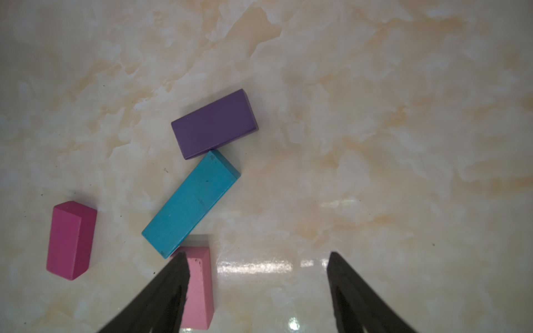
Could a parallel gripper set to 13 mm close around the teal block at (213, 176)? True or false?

False

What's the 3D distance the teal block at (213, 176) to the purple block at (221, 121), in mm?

39 mm

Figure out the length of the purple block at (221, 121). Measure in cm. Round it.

6 cm

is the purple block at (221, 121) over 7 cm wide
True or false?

False

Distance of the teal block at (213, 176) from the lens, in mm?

142 mm

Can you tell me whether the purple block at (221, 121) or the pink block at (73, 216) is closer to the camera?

The purple block

